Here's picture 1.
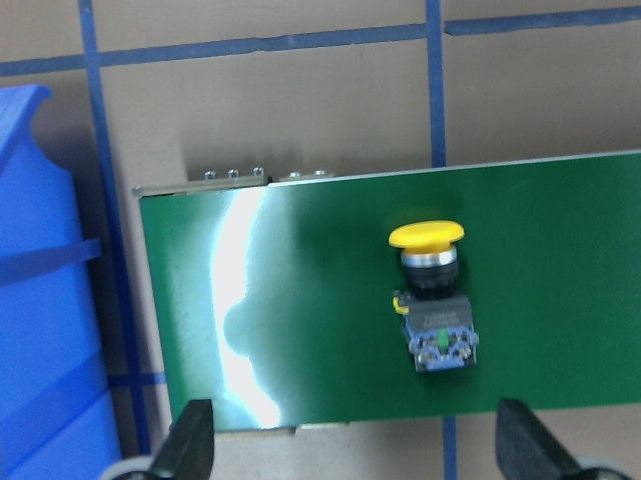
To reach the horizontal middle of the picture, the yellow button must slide left.
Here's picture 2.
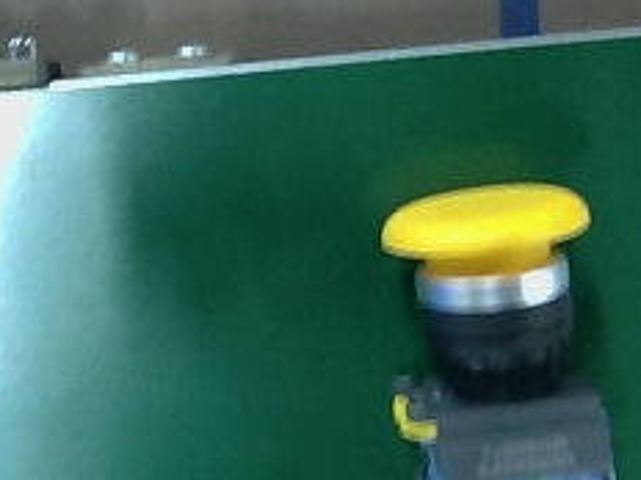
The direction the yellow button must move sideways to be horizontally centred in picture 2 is left.
